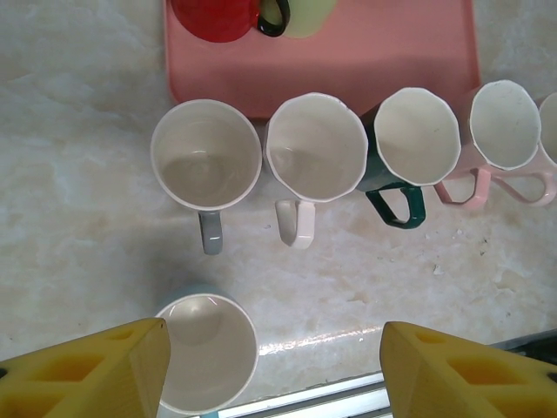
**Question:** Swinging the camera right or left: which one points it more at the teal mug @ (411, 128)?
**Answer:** Right

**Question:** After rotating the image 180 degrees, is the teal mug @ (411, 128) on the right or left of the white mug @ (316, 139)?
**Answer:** Left

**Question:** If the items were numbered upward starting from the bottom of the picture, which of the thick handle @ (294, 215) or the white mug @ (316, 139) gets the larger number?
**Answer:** The white mug

